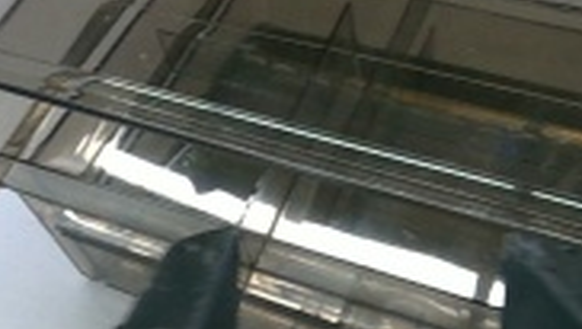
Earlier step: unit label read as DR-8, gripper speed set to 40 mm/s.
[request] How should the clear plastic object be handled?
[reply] Gently, to avoid scratching or cracking it.
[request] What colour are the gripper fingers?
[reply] The gripper fingers are dark, nearly black.
[request] Need the closer of the point at [465, 183] and the spot seen at [14, 317] to the camera.
[reply] point at [465, 183]
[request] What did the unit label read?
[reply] DR-8
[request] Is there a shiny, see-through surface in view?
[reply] Yes, there is.
[request] Estimate how far from the lens the point at [110, 257] is. Report lengths in m. A rough figure will do.
[reply] 0.21
